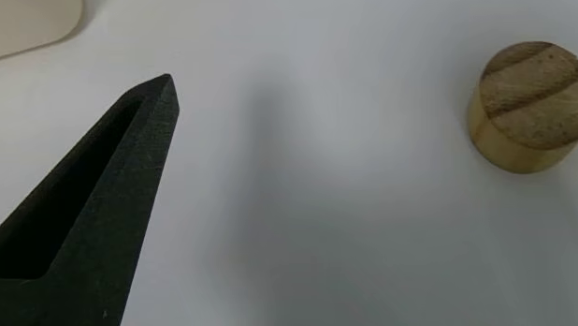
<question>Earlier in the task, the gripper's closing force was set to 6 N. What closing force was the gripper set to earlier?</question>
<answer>The gripper's closing force was set to 6 N.</answer>
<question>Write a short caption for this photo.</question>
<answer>A black gripper finger and a short wooden cylinder over a plain white surface.</answer>
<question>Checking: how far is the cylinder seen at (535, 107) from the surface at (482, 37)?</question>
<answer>It's about 4.5 cm.</answer>
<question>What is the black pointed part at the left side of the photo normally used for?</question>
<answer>It is a gripper finger, normally used for grasping and holding objects.</answer>
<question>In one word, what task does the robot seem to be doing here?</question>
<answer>Grasping</answer>
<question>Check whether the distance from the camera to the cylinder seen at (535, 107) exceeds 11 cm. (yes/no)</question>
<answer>yes</answer>
